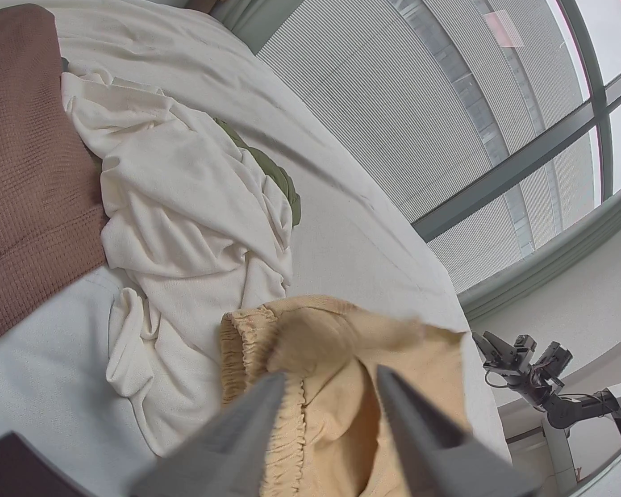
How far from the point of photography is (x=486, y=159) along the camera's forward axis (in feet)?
3.607

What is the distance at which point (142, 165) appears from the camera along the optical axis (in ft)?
0.402

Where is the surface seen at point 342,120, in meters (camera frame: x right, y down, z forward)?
(0.152, -0.632, 1.043)

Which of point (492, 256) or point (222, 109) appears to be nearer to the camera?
point (222, 109)

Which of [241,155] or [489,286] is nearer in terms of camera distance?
[241,155]

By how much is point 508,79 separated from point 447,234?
0.998m

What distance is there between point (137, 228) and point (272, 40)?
1.145m

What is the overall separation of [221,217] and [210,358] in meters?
0.086

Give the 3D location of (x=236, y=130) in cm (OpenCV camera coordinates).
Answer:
(-11.2, -17.6, 31.7)

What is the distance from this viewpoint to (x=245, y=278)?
0.152m

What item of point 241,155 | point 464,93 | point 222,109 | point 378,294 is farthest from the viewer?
point 464,93

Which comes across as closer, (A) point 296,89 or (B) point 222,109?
(B) point 222,109

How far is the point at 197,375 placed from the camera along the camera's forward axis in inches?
4.20

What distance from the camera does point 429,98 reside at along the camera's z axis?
937 mm

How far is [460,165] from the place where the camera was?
1.149m

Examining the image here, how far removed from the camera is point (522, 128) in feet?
3.069

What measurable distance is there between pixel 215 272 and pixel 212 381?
0.207 ft

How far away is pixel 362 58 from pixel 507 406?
250.4cm

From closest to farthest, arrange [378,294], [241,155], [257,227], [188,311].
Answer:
[188,311] < [257,227] < [241,155] < [378,294]

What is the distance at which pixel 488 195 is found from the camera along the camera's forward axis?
43.36 inches

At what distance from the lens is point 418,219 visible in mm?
1409

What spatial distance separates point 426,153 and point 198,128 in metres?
1.253

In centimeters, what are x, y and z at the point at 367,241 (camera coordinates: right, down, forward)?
(12.0, -1.5, 47.9)
